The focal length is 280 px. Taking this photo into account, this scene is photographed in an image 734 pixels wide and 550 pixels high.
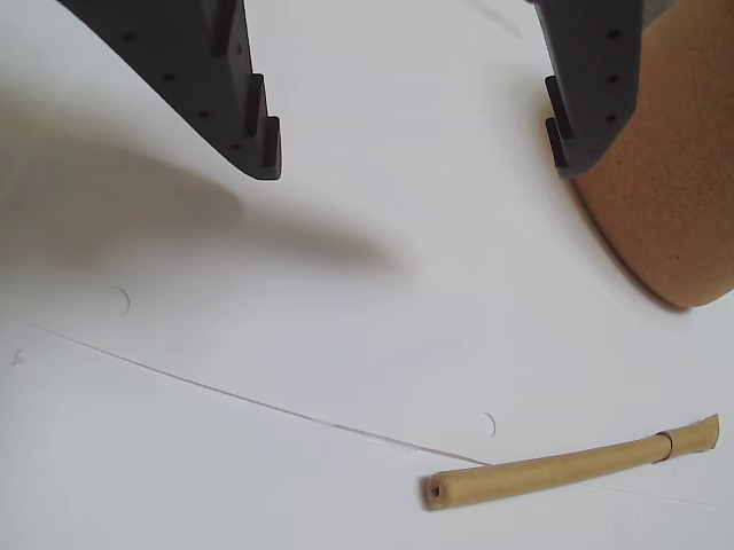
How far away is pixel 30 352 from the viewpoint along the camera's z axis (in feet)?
0.31

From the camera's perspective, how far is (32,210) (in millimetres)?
108

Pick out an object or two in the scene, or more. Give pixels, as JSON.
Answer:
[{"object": "pen holder", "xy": [677, 195]}]
